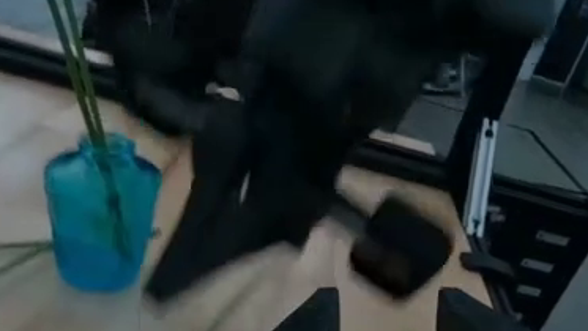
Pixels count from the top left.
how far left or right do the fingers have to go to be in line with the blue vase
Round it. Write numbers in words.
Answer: left: sixteen centimetres
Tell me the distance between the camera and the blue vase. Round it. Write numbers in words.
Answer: thirty-two centimetres
